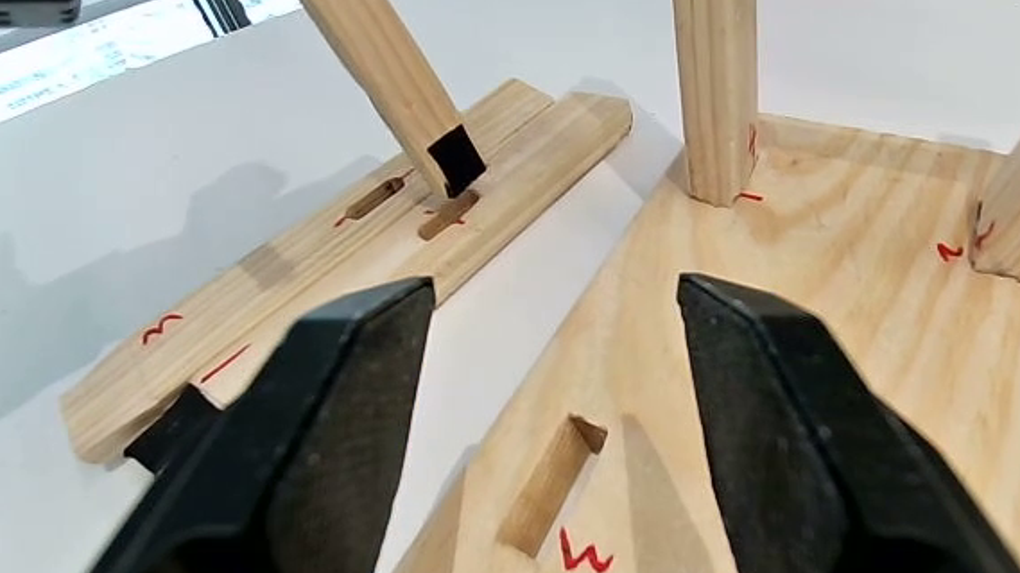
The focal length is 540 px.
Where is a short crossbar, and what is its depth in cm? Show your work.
Pixel: (368, 27)
Edges: (352, 78), (414, 37)
Size in the image = sqrt((414 - 352)**2 + (78 - 37)**2) = 74 px
Real size ~ 2.6 cm
Distance = focal length * real size / size in the image = 540 * 2.6 / 74 = 19.0 cm
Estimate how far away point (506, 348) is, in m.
0.204
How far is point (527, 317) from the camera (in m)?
0.214
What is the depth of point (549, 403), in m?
0.157
